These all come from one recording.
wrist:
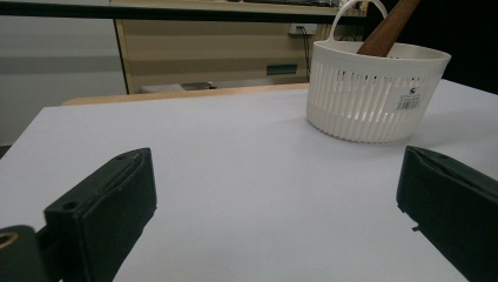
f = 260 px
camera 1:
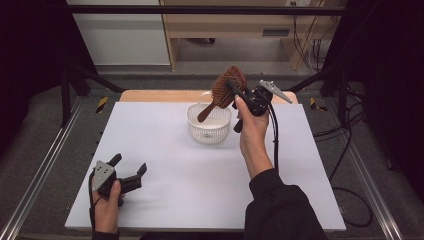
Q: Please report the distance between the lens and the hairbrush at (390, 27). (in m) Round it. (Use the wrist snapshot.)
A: About 0.32 m from the camera.
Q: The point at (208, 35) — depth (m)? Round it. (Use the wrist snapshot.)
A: It's roughly 1.36 m from the lens.
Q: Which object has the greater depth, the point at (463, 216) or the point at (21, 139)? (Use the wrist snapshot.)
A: I'd go with the point at (21, 139).
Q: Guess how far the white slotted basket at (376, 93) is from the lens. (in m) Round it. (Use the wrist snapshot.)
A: It's roughly 0.27 m from the lens.
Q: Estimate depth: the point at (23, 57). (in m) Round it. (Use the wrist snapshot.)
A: It's roughly 1.08 m from the lens.
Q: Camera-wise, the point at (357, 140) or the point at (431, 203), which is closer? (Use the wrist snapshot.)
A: Looks like the point at (431, 203).
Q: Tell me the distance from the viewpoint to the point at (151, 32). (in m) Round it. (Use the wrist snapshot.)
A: About 1.24 m from the camera.
